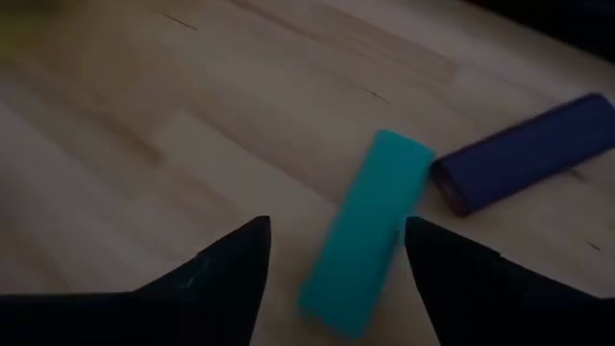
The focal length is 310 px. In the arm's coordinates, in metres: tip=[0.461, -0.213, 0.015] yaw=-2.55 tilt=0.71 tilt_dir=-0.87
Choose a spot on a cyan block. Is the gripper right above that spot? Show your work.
Cyan block: at (365, 231)
Going straight down, the gripper lands at: (340, 232)
Error right in the picture ≈ 0.010 m
Error up in the picture ≈ 0.001 m
Picture right, in the arm's axes = (cos(yaw), sin(yaw)) = (cos(-2.55), sin(-2.55)) = (-0.830, -0.558)
Picture up, in the arm's axes = (-sin(yaw), cos(yaw)) = (0.558, -0.830)
Move = error right * picture right + error up * picture up = 0.010 * (-0.830, -0.558) + 0.001 * (0.558, -0.830) = (-0.008, -0.006) m
Goal = tip + move = (0.461, -0.213) + (-0.008, -0.006) = (0.453, -0.219) m
Length of the move = sqrt((-0.008)^2 + (-0.006)^2) = 0.010 m
Lined up (within 0.02 m)? 0.010 < 0.02, so yes
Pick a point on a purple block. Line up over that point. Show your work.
Purple block: at (524, 153)
Going straight down, the gripper lands at: (340, 232)
Error right in the picture ≈ 0.074 m
Error up in the picture ≈ 0.031 m
Picture right, in the arm's axes = (cos(yaw), sin(yaw)) = (cos(-2.55), sin(-2.55)) = (-0.830, -0.558)
Picture up, in the arm's axes = (-sin(yaw), cos(yaw)) = (0.558, -0.830)
Move = error right * picture right + error up * picture up = 0.074 * (-0.830, -0.558) + 0.031 * (0.558, -0.830) = (-0.044, -0.067) m
Goal = tip + move = (0.461, -0.213) + (-0.044, -0.067) = (0.417, -0.280) m
Length of the move = sqrt((-0.044)^2 + (-0.067)^2) = 0.080 m
Lined up already (within 0.02 m)? 0.080 >= 0.02, so no
